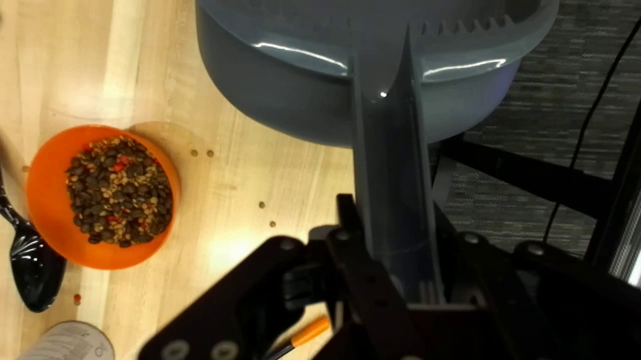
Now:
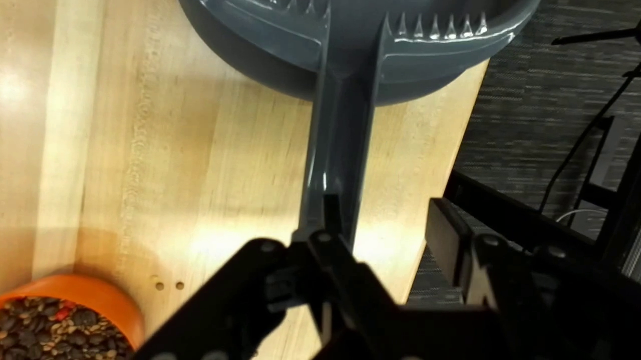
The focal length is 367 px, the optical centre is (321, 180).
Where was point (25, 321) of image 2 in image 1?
[91, 170]
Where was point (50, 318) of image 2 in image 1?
[109, 168]
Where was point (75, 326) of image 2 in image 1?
[127, 178]
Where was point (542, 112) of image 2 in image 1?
[600, 99]
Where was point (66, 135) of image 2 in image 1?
[127, 18]
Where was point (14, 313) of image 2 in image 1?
[84, 161]
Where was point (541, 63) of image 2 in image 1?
[597, 48]
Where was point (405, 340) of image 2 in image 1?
on the gripper
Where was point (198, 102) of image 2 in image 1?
out of view
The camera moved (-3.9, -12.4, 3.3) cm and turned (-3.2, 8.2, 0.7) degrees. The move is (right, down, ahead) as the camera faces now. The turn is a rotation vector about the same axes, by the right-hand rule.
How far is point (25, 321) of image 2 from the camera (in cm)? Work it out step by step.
Match in image 1: (91, 170)
Lens distortion: small
Without the rotation = (91, 170) rotated by (3.2, -8.2, -0.7) degrees = (9, 151)
Disparity in y = 151 - 321 = -170 px
Pixels from centre = 151 - 180 = -29 px
Depth = (focal length · move down - pixels from centre · move ahead) / disparity = (367 · (-12.4) - (-29) · 3.3) / (-170) = (-4550.8 - (-95.7)) / (-170) = -4455.1 / (-170) = 26.2 cm
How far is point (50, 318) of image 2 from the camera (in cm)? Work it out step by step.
Match in image 1: (109, 168)
Lens distortion: small
Without the rotation = (109, 168) rotated by (3.2, -8.2, -0.7) degrees = (31, 148)
Disparity in y = 148 - 318 = -170 px
Pixels from centre = 148 - 180 = -32 px
Depth = (focal length · move down - pixels from centre · move ahead) / disparity = (367 · (-12.4) - (-32) · 3.3) / (-170) = (-4550.8 - (-105.6)) / (-170) = -4445.2 / (-170) = 26.1 cm
